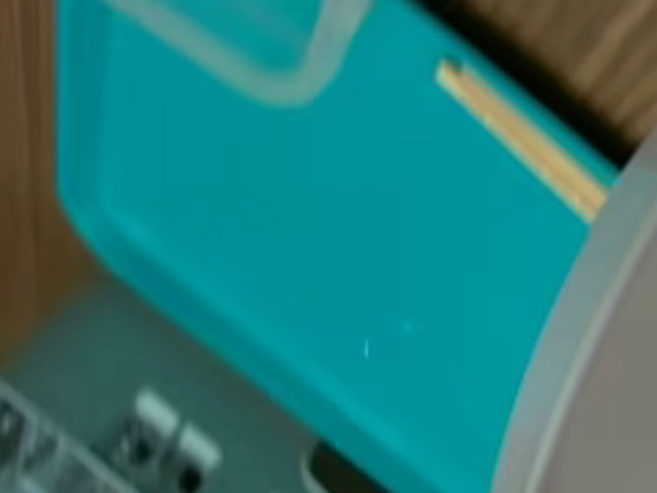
### Along the viewing direction, how far away is pixel (252, 284)?
18.7 inches.

### Determine the distance from pixel (55, 83) to pixel (342, 475).
10.7 inches.

### Camera distance of pixel (55, 83)?
18.3 inches.

